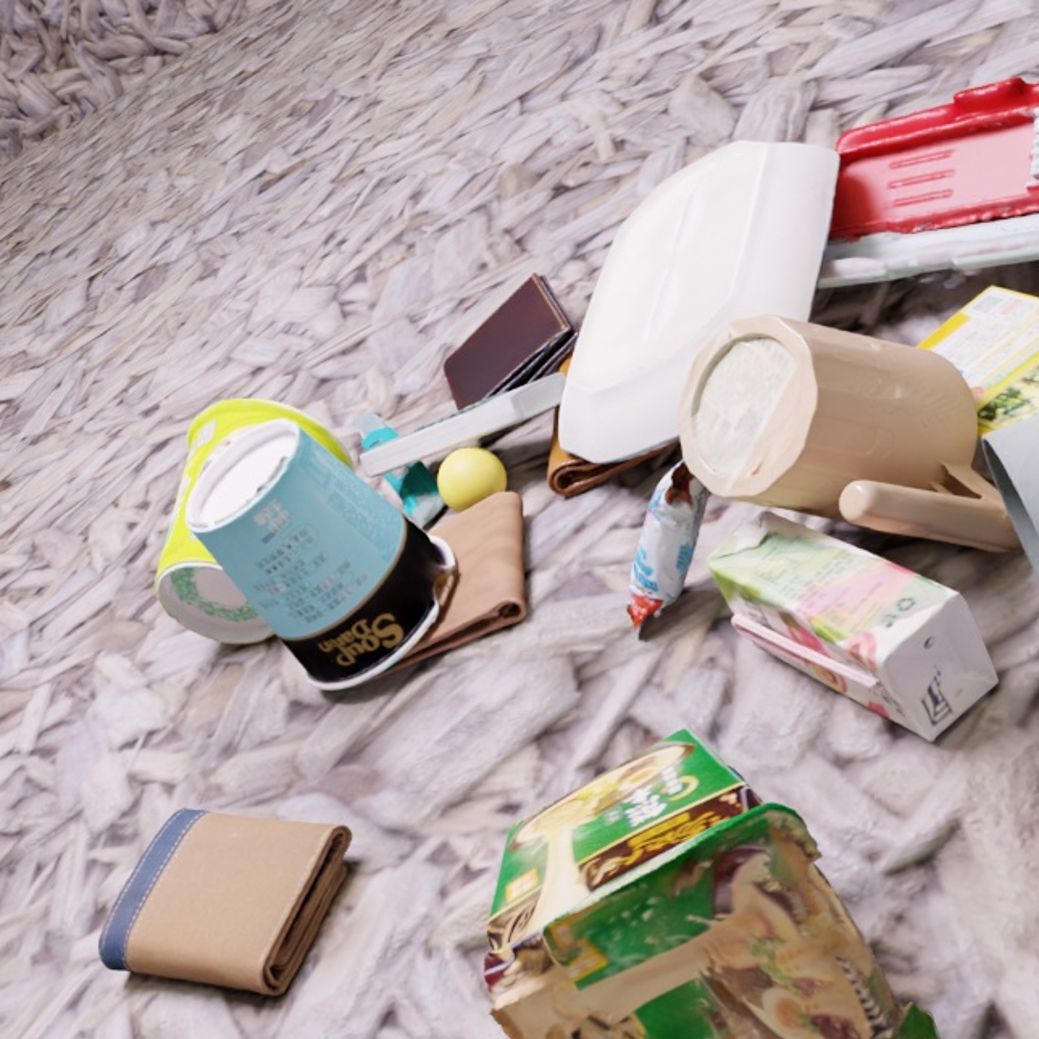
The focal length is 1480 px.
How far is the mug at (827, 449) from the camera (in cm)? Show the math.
Opposite edges: (677, 423), (999, 495)
Real span ≈ 14.1 cm
Span in pixels = sqrt((999 - 677)^2 + (495 - 423)^2) = 330 px
Distance = focal length * real span / span in pixels = 1480 * 14.1 / 330 = 63.2 cm
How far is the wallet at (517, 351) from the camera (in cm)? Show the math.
Opposite edges: (455, 407), (562, 305)
Real span ≈ 9.7 cm
Span in pixels = sqrt((562 - 455)^2 + (407 - 305)^2) = 148 px
Distance = focal length * real span / span in pixels = 1480 * 9.7 / 148 = 97.0 cm
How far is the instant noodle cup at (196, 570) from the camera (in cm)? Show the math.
Opposite edges: (290, 405), (187, 629)
Real span ≈ 15.2 cm
Span in pixels = sqrt((290 - 187)^2 + (629 - 405)^2) = 247 px
Distance = focal length * real span / span in pixels = 1480 * 15.2 / 247 = 91.1 cm
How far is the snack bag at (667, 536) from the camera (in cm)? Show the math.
Opposite edges: (685, 464), (639, 632)
Real span ≈ 8.1 cm
Span in pixels = sqrt((685 - 639)^2 + (632 - 464)^2) = 174 px
Distance = focal length * real span / span in pixels = 1480 * 8.1 / 174 = 68.9 cm
